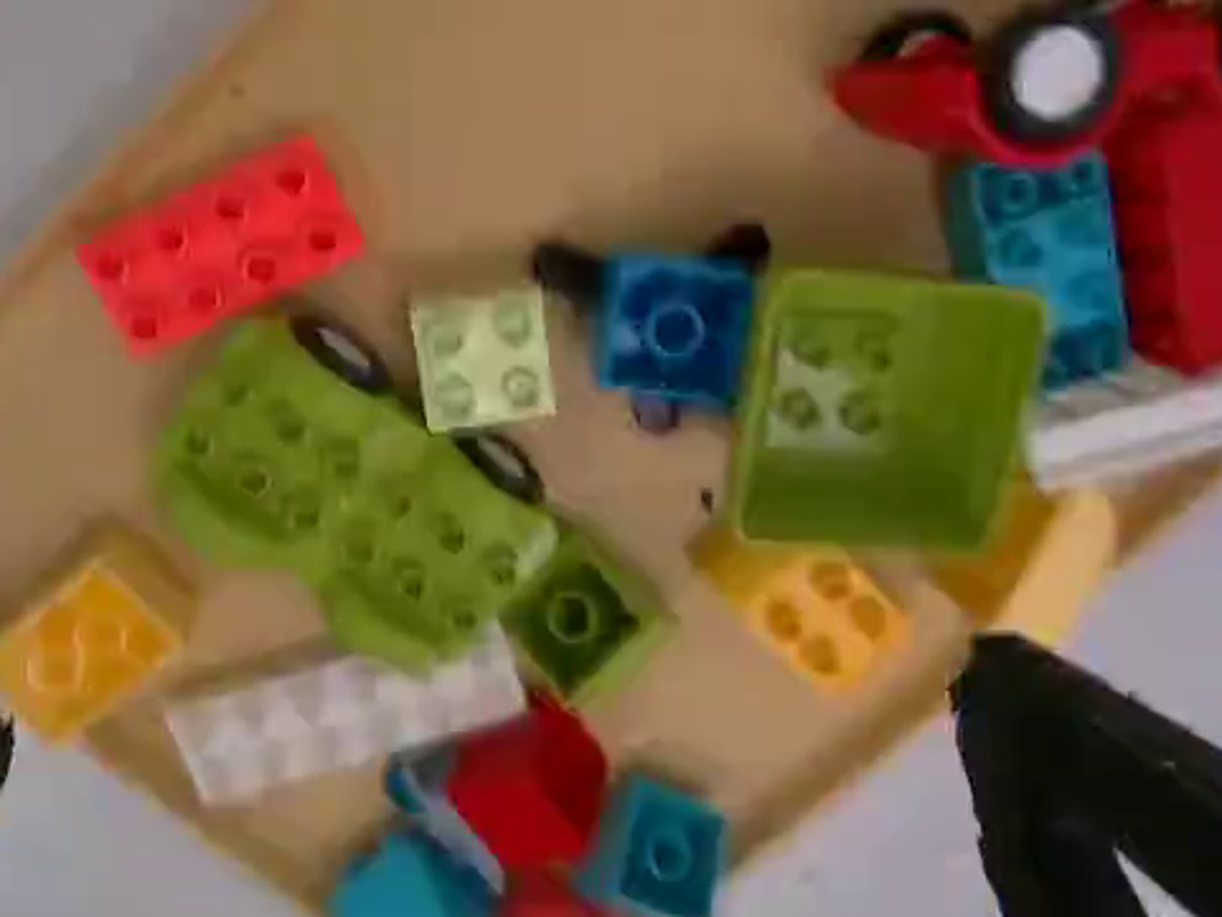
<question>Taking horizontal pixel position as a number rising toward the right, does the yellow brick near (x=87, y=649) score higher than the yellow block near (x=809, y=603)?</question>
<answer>no</answer>
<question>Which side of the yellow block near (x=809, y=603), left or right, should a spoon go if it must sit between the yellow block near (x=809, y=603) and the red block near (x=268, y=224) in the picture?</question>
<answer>left</answer>
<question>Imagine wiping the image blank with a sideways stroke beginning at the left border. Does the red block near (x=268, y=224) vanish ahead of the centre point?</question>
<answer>yes</answer>
